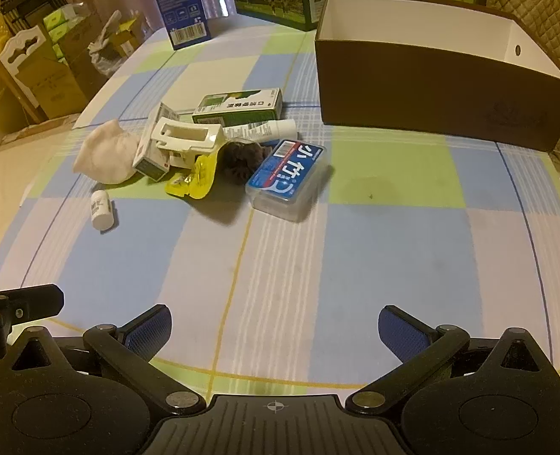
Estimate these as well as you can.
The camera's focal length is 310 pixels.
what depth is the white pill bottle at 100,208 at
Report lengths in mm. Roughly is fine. About 321 millimeters.
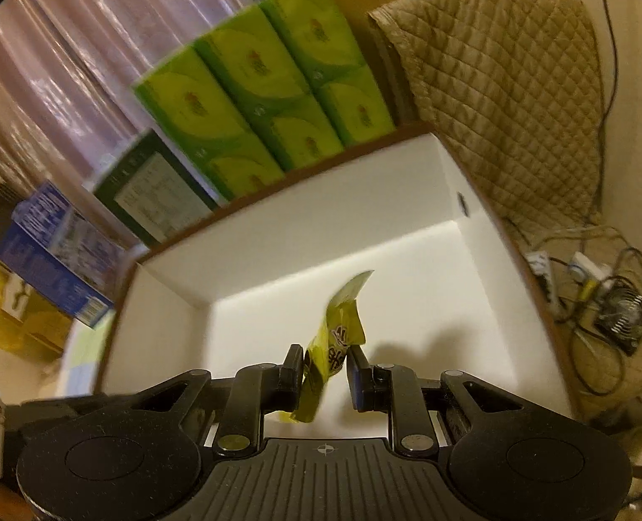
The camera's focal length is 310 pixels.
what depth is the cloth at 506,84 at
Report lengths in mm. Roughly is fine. About 366 millimeters.
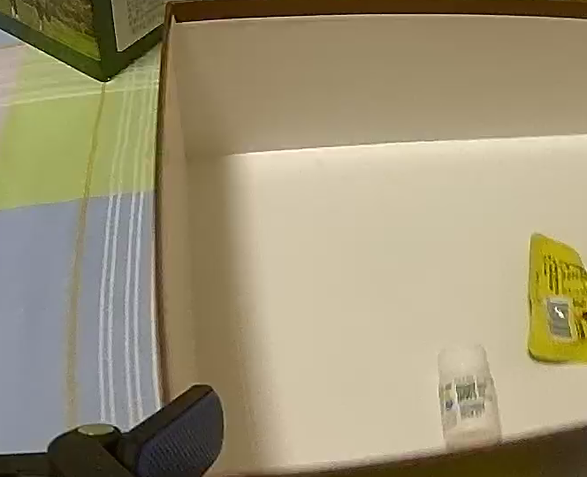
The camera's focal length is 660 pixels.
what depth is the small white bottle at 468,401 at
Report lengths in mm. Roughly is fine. About 298 millimeters.
